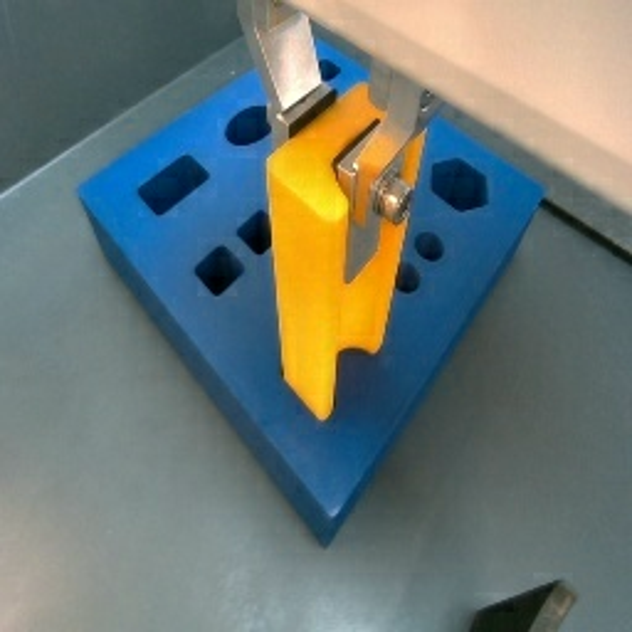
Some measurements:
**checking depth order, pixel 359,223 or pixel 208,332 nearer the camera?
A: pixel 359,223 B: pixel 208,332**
A

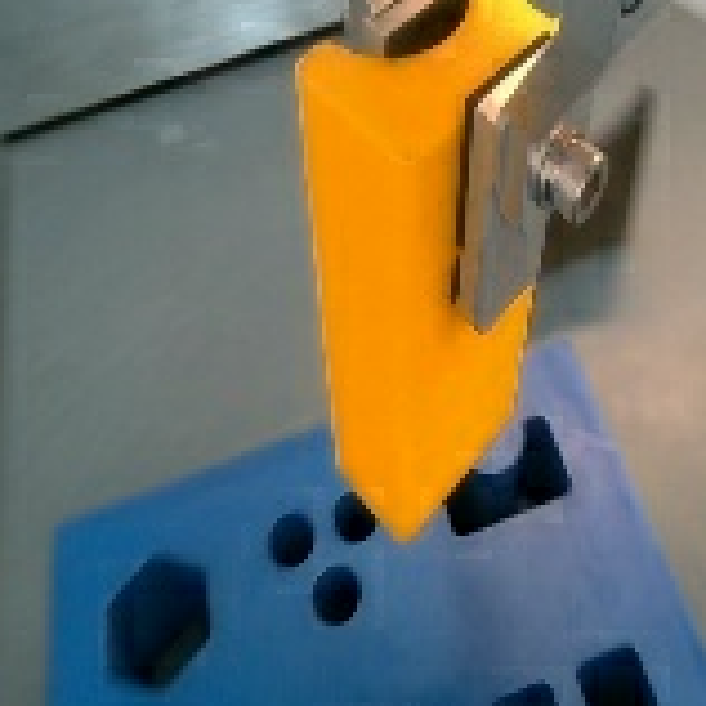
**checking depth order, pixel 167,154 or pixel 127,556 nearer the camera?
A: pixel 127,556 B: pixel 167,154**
A

